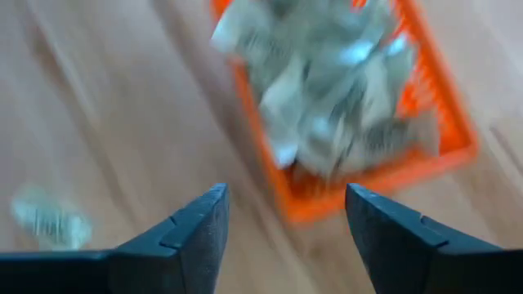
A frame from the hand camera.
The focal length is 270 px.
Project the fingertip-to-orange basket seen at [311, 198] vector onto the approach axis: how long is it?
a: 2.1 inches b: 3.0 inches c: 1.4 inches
c
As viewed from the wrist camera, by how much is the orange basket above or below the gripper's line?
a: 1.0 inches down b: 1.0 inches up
a
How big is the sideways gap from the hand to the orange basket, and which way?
0.6 inches right
